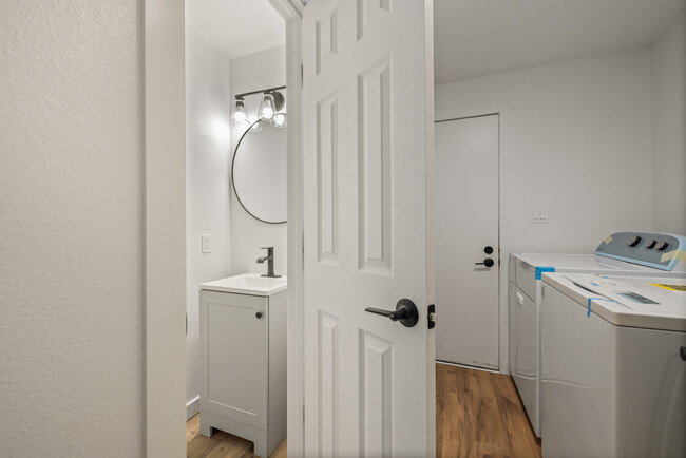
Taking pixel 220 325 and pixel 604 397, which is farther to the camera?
pixel 220 325

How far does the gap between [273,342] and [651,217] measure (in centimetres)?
271

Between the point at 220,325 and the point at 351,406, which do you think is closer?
the point at 351,406

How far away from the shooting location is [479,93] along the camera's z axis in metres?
2.51

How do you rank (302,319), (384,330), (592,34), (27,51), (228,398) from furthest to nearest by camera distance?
(592,34)
(228,398)
(302,319)
(384,330)
(27,51)

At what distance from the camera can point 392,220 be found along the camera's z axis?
0.81 m

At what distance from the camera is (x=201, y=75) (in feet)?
6.39

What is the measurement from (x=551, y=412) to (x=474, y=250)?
54.3 inches

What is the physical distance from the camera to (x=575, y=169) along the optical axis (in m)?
2.26

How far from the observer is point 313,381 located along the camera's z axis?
1.13 m

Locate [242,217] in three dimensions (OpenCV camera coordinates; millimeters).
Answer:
(-738, -81, 2141)

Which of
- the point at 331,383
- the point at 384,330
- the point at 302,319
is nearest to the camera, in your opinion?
the point at 384,330

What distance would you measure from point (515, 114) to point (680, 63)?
890 mm

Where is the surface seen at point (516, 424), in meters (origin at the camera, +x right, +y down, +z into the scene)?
(1.05, 1.18, 1.77)

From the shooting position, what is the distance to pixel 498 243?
2463mm

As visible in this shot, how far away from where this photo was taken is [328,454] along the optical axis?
104 centimetres

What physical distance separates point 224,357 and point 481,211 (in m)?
2.23

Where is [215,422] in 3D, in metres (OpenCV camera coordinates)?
(-0.71, 1.09, 1.64)

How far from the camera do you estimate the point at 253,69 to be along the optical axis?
2102 millimetres

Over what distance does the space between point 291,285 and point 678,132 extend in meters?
2.51

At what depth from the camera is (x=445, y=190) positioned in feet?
8.61

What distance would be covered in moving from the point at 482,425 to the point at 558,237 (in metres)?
1.49
